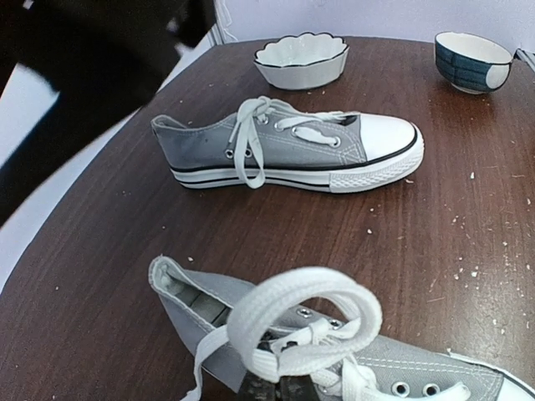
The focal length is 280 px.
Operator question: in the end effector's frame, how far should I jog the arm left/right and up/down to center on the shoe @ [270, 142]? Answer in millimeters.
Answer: 6 millimeters left, 43 millimeters up.
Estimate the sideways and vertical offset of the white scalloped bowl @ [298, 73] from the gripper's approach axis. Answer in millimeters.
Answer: 26 millimeters right, 109 millimeters up.
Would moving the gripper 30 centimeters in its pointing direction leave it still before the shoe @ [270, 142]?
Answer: Nope.
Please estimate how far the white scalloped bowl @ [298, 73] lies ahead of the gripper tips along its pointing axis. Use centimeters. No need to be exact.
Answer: 32 centimeters.
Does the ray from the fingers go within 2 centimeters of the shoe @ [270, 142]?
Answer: Nope.
